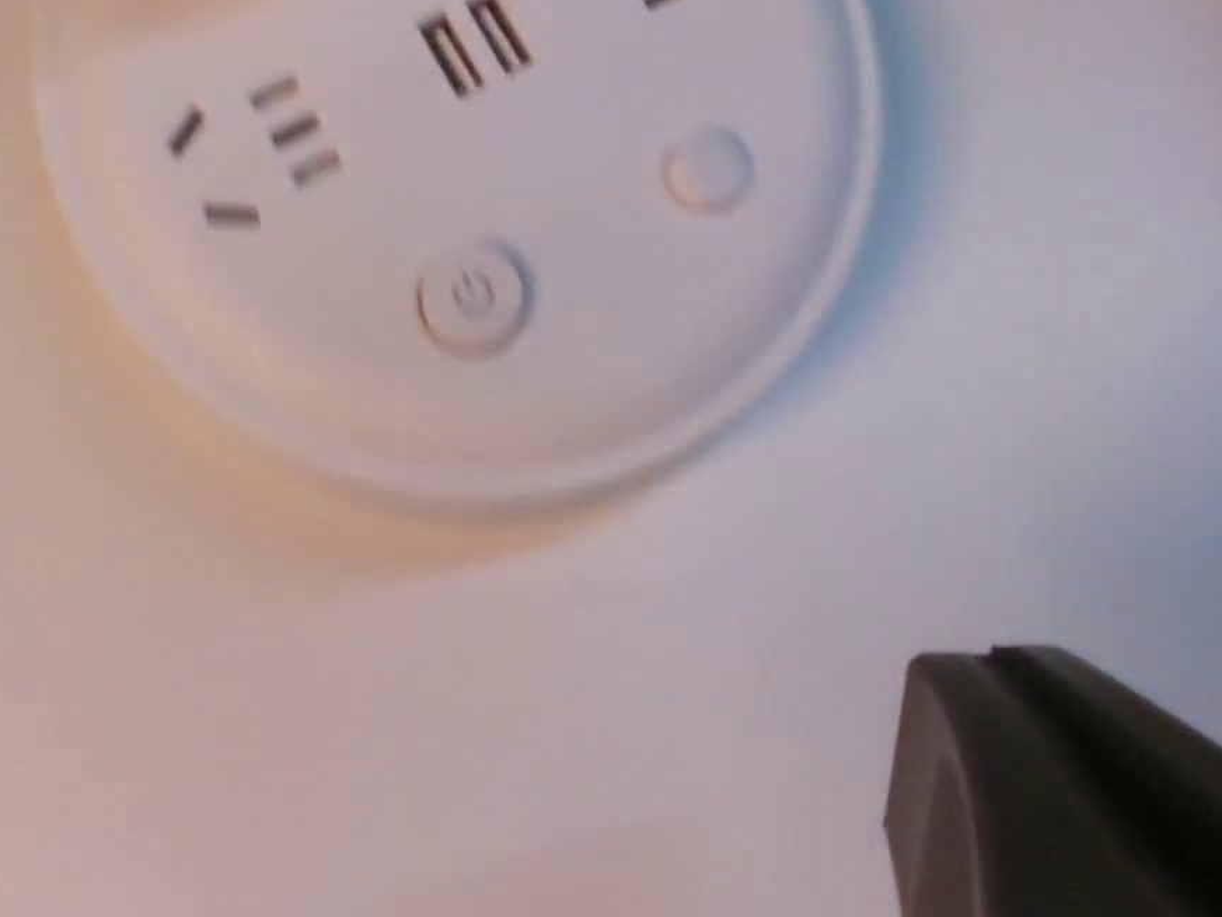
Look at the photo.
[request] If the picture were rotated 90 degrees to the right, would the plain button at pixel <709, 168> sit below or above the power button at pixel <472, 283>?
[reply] below
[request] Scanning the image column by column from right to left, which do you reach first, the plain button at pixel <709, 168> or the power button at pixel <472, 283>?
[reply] the plain button
